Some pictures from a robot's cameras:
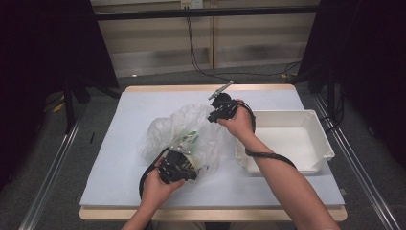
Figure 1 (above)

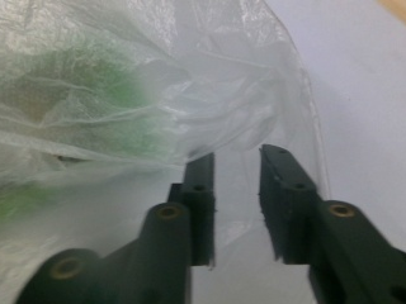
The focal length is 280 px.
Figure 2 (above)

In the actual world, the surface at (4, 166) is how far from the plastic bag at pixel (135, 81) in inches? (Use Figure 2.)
The surface at (4, 166) and the plastic bag at pixel (135, 81) are 3.8 inches apart.
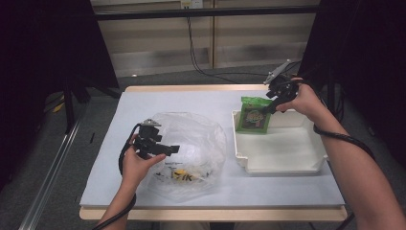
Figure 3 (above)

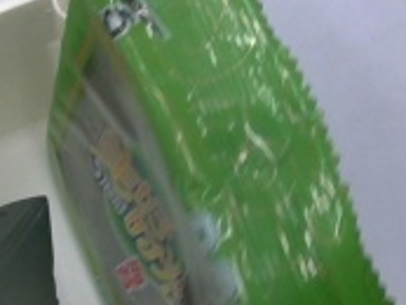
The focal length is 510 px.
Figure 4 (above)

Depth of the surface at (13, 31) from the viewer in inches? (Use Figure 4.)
The surface at (13, 31) lies at roughly 6.7 inches from the camera.
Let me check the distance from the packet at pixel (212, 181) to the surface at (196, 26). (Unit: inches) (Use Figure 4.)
The distance separating the packet at pixel (212, 181) and the surface at (196, 26) is roughly 1.3 inches.
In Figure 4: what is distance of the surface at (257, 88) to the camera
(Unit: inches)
The depth of the surface at (257, 88) is 4.2 inches.
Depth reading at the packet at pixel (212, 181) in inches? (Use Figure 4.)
The packet at pixel (212, 181) sits 4.0 inches from the camera.
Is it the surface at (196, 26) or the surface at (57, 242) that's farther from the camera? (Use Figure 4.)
Ranking the surface at (196, 26) and the surface at (57, 242) by depth, the farther comes out as the surface at (57, 242).
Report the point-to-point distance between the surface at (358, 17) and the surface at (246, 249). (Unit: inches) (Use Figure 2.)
A straight line from the surface at (358, 17) to the surface at (246, 249) would be 8.7 inches long.
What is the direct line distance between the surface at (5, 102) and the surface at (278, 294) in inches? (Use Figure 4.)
The straight-line distance between the surface at (5, 102) and the surface at (278, 294) is 5.9 inches.
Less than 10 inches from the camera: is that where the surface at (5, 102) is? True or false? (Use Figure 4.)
True
